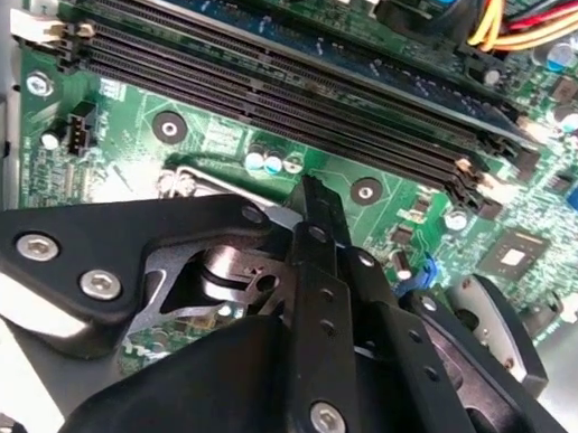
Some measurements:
How about the chip near 520,248, does it exceed 5 centimeters across? Reply YES or NO.
=> NO
Find the depth of the green motherboard.
=> Looks like 16.2 centimeters.
The chip near 520,248 from the green motherboard near 133,160, distance?
=> Estimated: 15.8 centimeters.
